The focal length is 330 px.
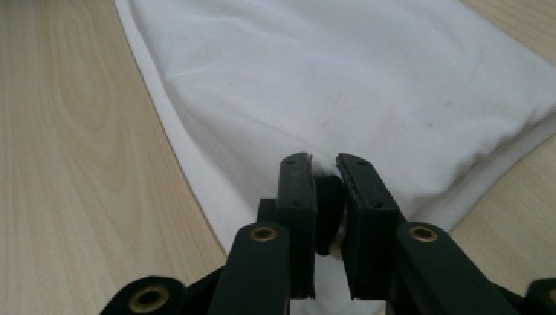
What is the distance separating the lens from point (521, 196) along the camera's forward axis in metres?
0.14

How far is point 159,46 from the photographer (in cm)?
21.1

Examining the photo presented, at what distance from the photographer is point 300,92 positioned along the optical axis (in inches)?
6.85

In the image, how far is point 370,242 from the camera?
7.5 cm

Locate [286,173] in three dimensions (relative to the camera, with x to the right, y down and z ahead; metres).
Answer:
(0.002, 0.004, 0.092)

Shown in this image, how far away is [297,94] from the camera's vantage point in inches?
6.83

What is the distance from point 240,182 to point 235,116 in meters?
0.04

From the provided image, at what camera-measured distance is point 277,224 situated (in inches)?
2.95

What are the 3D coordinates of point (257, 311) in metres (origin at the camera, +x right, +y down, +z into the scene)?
(-0.003, 0.024, 0.051)

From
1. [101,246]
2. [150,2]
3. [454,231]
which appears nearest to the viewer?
[454,231]

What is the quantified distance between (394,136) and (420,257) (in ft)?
0.30

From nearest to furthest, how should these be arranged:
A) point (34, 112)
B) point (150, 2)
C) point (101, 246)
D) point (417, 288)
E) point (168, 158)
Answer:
point (417, 288) → point (101, 246) → point (168, 158) → point (34, 112) → point (150, 2)

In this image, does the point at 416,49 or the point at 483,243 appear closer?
the point at 483,243

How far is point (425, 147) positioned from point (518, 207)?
4.5 centimetres

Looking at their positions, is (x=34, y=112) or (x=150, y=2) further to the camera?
(x=150, y=2)

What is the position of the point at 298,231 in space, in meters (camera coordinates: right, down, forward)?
(0.005, 0.017, 0.075)

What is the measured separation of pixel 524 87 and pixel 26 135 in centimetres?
26.3

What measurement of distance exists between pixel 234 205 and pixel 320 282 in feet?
0.16

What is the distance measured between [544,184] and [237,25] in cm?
18.5

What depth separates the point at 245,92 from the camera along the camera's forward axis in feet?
0.59

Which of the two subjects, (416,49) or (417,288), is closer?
(417,288)

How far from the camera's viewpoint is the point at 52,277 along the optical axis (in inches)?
5.44

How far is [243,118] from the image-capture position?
0.16 meters
